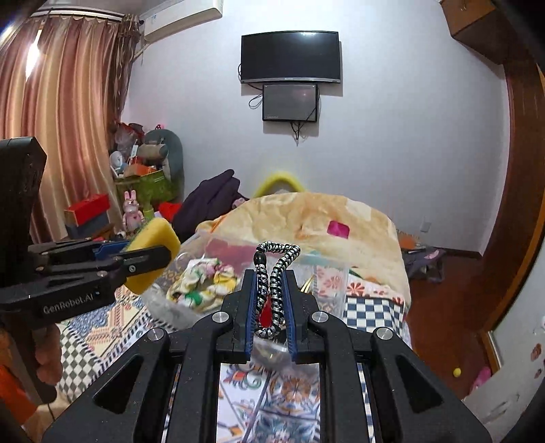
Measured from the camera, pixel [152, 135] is 5.3 ft away.
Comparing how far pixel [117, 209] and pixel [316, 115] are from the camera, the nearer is pixel [316, 115].
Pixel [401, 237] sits 4.4 ft from the camera.
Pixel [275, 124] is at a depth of 4.7 ft.
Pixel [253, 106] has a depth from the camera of 4.7 ft.
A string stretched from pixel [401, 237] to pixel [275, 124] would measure 4.2 ft.
